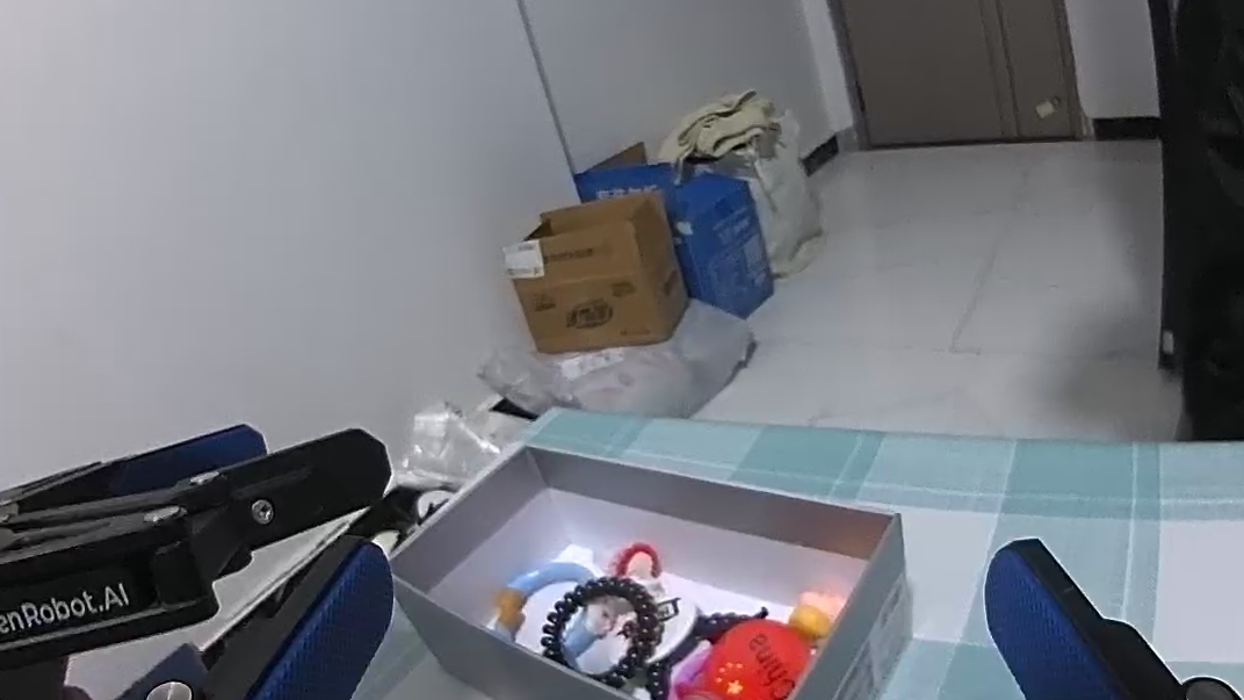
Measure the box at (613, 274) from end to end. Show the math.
Actual size: about 29.0 cm
Edges: (517, 295), (675, 261)
Size in the image = sqrt((675 - 517)^2 + (295 - 261)^2) = 162 px
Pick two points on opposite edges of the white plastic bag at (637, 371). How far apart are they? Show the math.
Actual size: about 45.5 cm
Edges: (514, 403), (752, 343)
Size in the image = sqrt((752 - 514)^2 + (403 - 343)^2) = 245 px
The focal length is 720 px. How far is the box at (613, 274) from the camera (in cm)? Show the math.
Distance from the camera = focal length * actual size / size in the image = 720 * 29.0 / 162 = 128.9 cm
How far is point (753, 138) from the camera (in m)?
1.511
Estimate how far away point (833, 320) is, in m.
1.442
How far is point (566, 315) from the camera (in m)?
1.262
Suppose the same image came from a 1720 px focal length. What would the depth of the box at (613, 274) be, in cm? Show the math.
Distance from the camera = focal length * actual size / size in the image = 1720 * 29.0 / 162 = 307.9 cm
